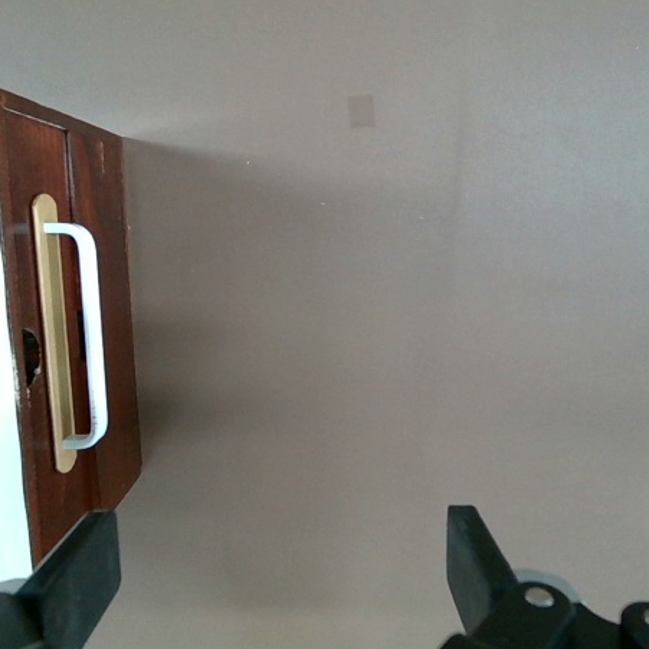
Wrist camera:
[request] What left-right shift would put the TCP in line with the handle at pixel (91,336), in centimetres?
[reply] 16.0 centimetres left to line up with the handle at pixel (91,336).
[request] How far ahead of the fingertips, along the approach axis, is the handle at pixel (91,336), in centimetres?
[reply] 26.2 centimetres more.
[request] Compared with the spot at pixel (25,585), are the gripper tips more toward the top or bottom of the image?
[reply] The gripper tips are nearer the top of the image than the spot at pixel (25,585).
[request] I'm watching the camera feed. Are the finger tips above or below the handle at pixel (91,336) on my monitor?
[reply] The finger tips appear below the handle at pixel (91,336) in the picture.
